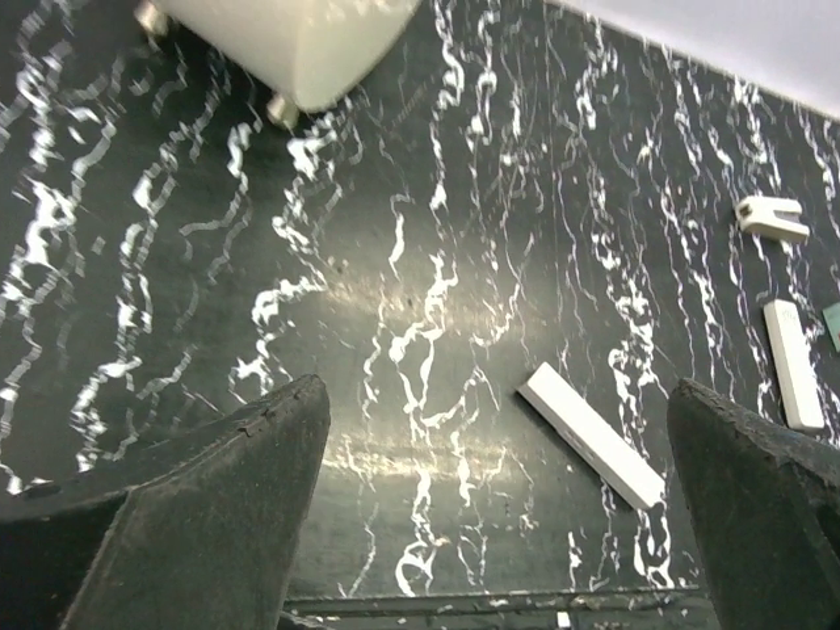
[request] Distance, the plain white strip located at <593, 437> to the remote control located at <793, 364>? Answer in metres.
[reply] 0.294
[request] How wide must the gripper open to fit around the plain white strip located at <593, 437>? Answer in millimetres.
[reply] 38
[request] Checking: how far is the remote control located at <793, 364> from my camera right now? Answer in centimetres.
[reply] 63.4
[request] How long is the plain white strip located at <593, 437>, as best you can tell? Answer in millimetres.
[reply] 154
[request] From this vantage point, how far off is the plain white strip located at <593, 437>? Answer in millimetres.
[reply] 483
